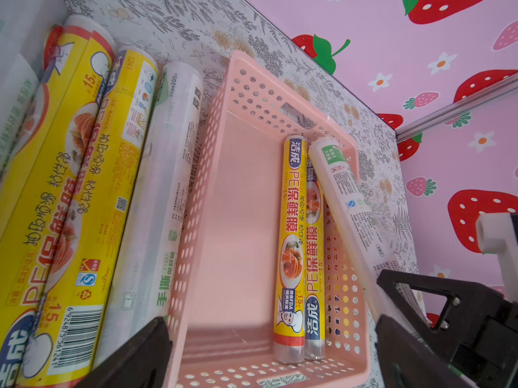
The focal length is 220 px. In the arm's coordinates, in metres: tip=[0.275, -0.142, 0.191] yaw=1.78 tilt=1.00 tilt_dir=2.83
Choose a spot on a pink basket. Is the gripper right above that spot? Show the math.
Pink basket: at (219, 324)
Where the gripper would land: (171, 301)
Error right in the picture ≈ 0.056 m
Error up in the picture ≈ -0.024 m
Picture right, in the arm's axes = (cos(yaw), sin(yaw)) = (cos(1.78), sin(1.78)) = (-0.208, 0.978)
Picture up, in the arm's axes = (-sin(yaw), cos(yaw)) = (-0.978, -0.208)
Move = error right × picture right + error up × picture up = 0.056 × (-0.208, 0.978) + (-0.024) × (-0.978, -0.208) = (0.012, 0.060) m
Target = tip + move = (0.275, -0.142) + (0.012, 0.060) = (0.287, -0.082) m
Distance to move = √(0.012² + 0.060²) = 0.061 m
Lined up (within 0.02 m)? 0.061 ≥ 0.02, so no
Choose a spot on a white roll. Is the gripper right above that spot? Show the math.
White roll: at (151, 240)
Where the gripper would land: (171, 301)
Error right in the picture ≈ -0.035 m
Error up in the picture ≈ 0.049 m
Picture right, in the arm's axes = (cos(yaw), sin(yaw)) = (cos(1.78), sin(1.78)) = (-0.208, 0.978)
Picture up, in the arm's axes = (-sin(yaw), cos(yaw)) = (-0.978, -0.208)
Move = error right × picture right + error up × picture up = -0.035 × (-0.208, 0.978) + 0.049 × (-0.978, -0.208) = (-0.041, -0.044) m
Target = tip + move = (0.275, -0.142) + (-0.041, -0.044) = (0.234, -0.186) m
Distance to move = √((-0.041)² + (-0.044)²) = 0.060 m
Lined up (within 0.02 m)? 0.060 ≥ 0.02, so no
